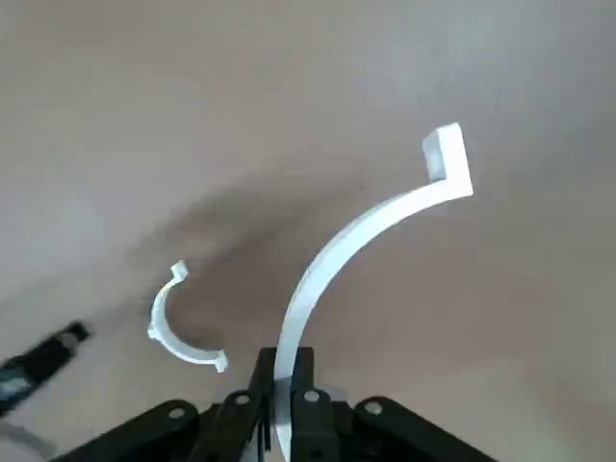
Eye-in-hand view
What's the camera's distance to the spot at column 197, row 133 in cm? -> around 42.4 cm
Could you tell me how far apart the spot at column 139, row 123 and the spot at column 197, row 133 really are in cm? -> around 7.0 cm
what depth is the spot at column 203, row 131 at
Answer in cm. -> around 42.3 cm
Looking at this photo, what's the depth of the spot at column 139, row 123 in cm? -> around 42.6 cm
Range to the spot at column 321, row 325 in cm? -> around 46.8 cm
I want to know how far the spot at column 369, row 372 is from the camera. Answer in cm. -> around 47.8 cm
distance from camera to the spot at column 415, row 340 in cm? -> around 46.3 cm
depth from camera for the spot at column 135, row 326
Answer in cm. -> around 48.9 cm
